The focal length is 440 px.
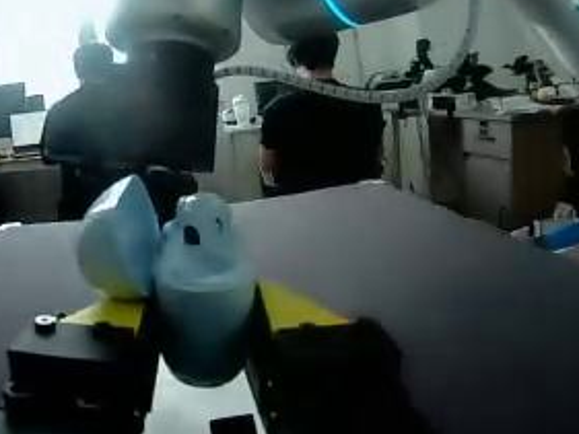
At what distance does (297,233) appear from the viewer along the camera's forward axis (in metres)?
0.574

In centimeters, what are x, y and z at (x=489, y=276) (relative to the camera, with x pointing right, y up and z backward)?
(19.6, -6.6, -39.2)

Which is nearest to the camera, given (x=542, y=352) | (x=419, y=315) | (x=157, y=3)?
(x=157, y=3)

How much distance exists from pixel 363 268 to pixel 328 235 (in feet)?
0.370

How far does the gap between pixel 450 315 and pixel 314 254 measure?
0.198 metres

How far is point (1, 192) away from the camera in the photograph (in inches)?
82.55

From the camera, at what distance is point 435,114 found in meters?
2.160

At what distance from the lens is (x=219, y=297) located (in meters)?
0.105

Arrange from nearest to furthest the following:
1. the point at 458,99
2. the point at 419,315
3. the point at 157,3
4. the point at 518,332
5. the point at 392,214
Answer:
1. the point at 157,3
2. the point at 518,332
3. the point at 419,315
4. the point at 392,214
5. the point at 458,99

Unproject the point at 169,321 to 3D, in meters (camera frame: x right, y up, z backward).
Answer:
(-0.029, -0.028, -0.106)

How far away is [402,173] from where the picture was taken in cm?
268.9

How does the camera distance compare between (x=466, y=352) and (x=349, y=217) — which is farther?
(x=349, y=217)

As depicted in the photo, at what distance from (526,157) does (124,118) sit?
187.1 cm

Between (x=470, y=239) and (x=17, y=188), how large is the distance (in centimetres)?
239.3

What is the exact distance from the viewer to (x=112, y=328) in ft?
0.293

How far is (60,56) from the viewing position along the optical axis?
2372mm

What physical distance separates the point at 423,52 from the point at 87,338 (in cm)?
236.7

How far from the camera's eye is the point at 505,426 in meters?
0.209

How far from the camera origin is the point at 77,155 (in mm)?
258

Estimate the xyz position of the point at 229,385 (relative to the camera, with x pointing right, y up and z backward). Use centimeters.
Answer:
(-3.4, -11.3, -27.0)

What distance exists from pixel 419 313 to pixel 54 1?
2.893 m

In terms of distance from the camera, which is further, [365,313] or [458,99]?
[458,99]
